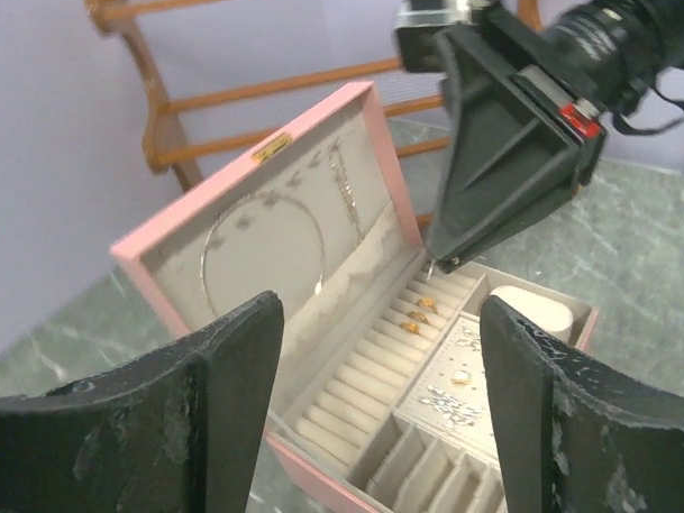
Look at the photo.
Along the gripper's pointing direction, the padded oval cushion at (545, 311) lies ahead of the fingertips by 13.4 centimeters.
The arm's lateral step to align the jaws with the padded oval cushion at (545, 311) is 12.6 centimeters right.
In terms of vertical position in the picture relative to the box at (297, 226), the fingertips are further down.
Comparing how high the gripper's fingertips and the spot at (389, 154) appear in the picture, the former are lower.
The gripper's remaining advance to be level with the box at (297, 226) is 16.6 centimeters.
